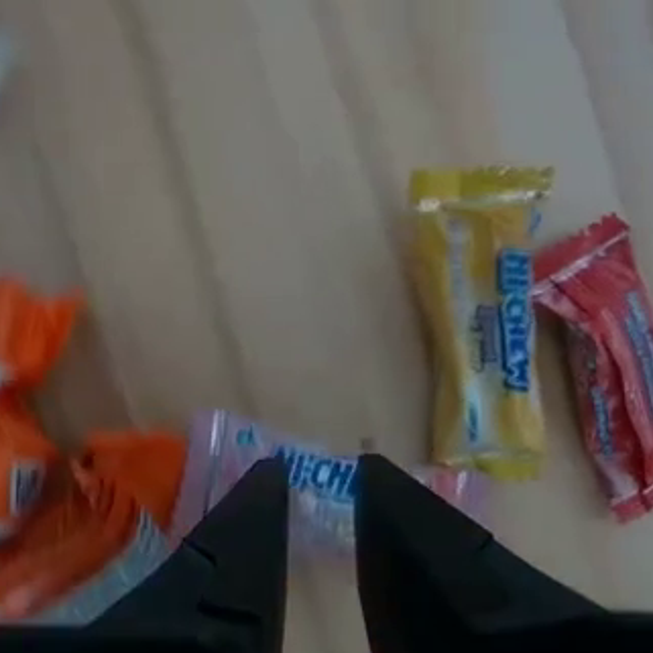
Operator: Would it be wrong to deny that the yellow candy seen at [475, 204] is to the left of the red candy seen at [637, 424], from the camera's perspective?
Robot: Yes.
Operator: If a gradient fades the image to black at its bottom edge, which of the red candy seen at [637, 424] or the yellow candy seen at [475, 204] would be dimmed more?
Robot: The red candy.
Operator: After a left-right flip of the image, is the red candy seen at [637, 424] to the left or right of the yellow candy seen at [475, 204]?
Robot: Left.
